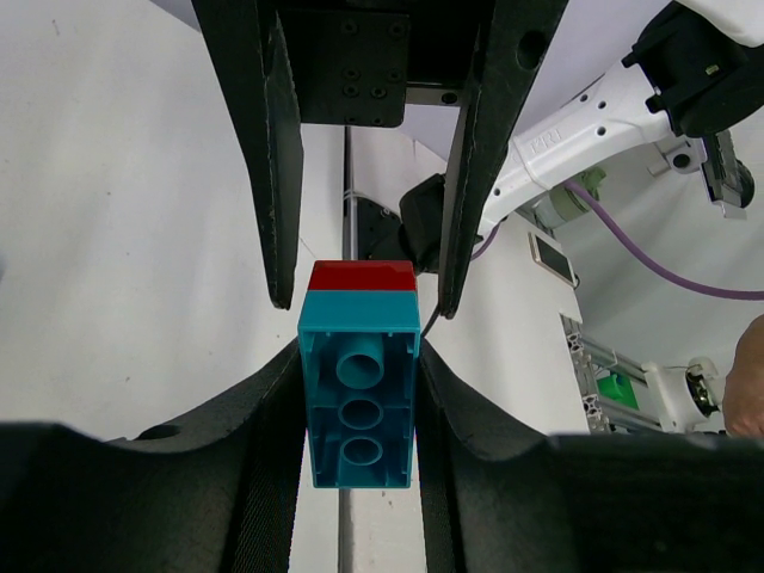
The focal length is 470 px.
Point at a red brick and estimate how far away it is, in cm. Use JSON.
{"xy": [361, 278], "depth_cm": 13.8}
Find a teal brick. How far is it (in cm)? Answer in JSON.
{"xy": [359, 400], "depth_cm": 13.4}
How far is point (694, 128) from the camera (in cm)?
36.1
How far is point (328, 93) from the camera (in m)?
0.17
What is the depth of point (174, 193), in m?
0.44
